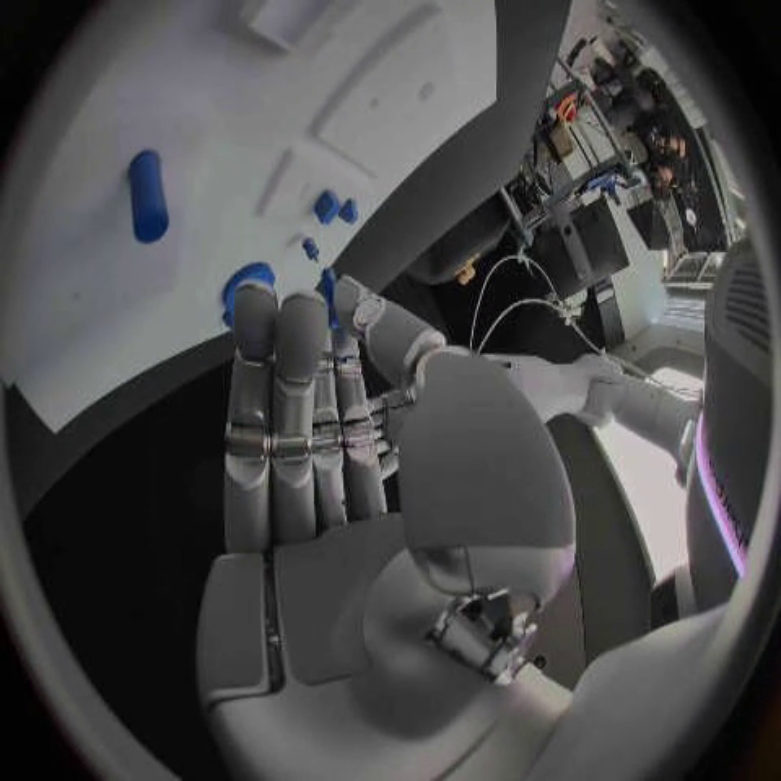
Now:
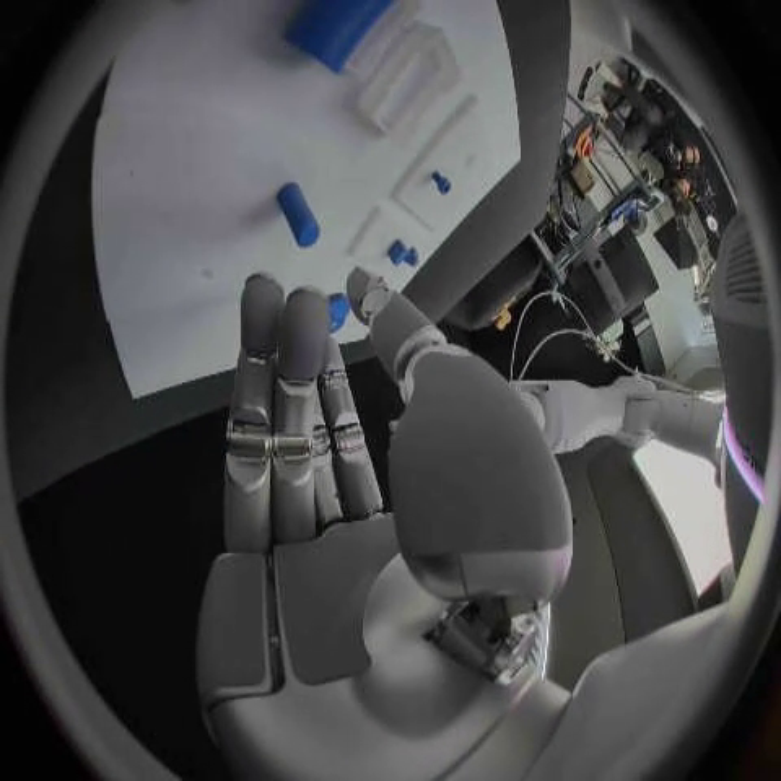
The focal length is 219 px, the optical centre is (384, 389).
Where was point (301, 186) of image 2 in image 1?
[159, 150]
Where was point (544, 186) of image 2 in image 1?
[520, 141]
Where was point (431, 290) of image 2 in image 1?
[381, 248]
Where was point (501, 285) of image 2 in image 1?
[465, 239]
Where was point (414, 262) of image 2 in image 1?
[352, 218]
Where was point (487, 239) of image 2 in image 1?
[449, 191]
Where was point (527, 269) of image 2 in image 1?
[494, 225]
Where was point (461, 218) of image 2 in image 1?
[416, 164]
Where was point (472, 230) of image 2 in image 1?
[431, 179]
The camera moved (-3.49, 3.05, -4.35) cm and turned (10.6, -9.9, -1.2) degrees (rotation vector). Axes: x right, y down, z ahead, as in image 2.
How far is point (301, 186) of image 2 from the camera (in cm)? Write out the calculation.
Same point in image 1: (159, 150)
Lens distortion: too large to triangulate
Depth ≈ 12.1 cm
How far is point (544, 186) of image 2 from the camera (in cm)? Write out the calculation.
Same point in image 1: (520, 141)
Lens distortion: too large to triangulate
Depth ≈ 31.1 cm
